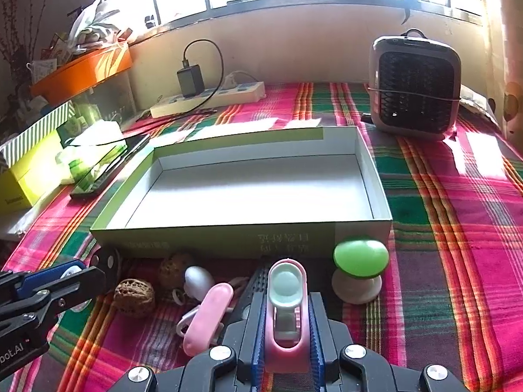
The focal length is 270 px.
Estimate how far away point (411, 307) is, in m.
0.155
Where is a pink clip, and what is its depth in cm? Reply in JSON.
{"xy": [204, 325], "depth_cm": 13.9}
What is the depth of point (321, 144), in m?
0.278
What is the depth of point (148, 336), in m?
0.160
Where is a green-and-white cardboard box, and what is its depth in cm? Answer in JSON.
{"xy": [298, 191], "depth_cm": 24.7}
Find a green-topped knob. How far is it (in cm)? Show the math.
Pixel: (364, 258)
Opposite edges: (333, 258), (389, 258)
Span in pixels = 389 - 333 = 56 px
True span: about 3.3 cm
Distance = focal length * true span / span in pixels = 270 * 3.3 / 56 = 15.9 cm
